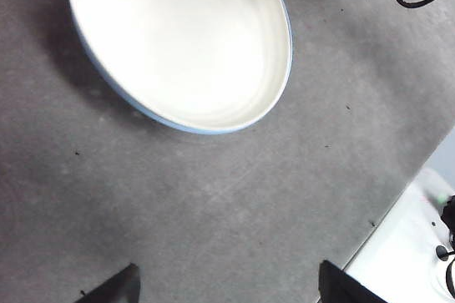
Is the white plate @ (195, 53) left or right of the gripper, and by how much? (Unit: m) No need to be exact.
left 0.04 m
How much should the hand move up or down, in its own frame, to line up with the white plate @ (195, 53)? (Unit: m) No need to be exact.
up 0.06 m
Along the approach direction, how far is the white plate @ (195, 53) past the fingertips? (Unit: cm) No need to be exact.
approx. 29 cm
